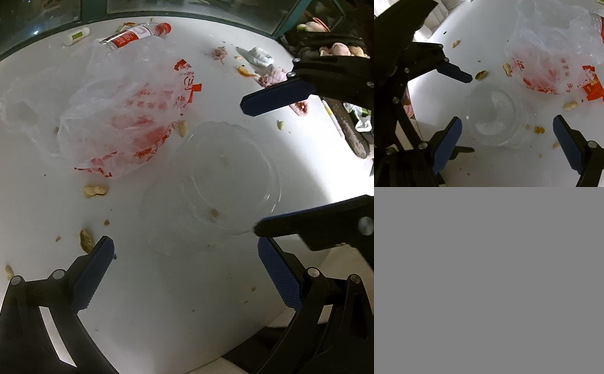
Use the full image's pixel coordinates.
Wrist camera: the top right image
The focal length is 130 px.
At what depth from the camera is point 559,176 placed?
16.6cm

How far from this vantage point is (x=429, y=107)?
0.283 m

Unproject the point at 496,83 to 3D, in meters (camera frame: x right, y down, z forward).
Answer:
(0.014, -0.020, 0.245)

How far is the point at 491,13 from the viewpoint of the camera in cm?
30.7

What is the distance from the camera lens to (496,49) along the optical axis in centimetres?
26.8

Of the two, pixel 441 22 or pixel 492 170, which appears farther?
pixel 441 22

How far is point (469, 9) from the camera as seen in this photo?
0.342m

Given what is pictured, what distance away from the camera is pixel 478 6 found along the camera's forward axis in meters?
0.335

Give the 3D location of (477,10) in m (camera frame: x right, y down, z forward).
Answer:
(-0.041, -0.237, 0.328)

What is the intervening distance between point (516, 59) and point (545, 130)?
0.122 m

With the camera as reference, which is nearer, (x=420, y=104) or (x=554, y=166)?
(x=554, y=166)

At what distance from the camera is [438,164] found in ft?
0.228

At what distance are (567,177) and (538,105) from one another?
0.143 meters

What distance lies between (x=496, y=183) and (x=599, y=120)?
0.699ft

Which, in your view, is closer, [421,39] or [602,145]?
[602,145]

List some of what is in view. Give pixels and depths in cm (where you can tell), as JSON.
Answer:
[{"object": "clear plastic cup", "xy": [497, 116]}, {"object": "table", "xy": [508, 183], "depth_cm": 18.9}, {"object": "plastic bag", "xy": [551, 50], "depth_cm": 17.2}]

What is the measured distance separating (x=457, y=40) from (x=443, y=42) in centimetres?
5.1

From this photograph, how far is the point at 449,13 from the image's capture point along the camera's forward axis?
1.204ft
